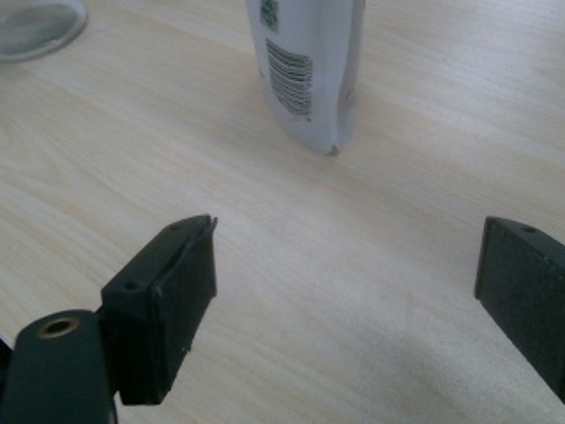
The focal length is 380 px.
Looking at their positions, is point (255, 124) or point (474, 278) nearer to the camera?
point (474, 278)

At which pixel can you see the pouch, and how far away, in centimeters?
(308, 60), 15.7 centimeters

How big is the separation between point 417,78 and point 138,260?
188 millimetres

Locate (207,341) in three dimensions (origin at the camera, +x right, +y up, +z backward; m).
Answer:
(-0.027, -0.048, -0.143)

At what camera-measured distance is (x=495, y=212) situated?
0.152 meters

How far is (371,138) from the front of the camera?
7.36 inches

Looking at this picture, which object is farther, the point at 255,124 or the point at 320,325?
the point at 255,124

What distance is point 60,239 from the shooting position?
0.596 ft

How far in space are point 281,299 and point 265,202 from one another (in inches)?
1.87

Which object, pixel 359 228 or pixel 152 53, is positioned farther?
pixel 152 53

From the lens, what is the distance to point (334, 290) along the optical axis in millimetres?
145

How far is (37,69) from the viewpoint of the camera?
0.862 ft

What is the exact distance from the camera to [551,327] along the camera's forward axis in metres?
0.070

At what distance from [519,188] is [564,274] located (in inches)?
4.17

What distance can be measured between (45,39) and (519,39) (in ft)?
1.009

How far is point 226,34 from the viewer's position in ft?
0.840

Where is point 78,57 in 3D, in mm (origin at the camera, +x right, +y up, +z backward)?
(-134, 102, -262)

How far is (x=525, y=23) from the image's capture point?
0.222 meters
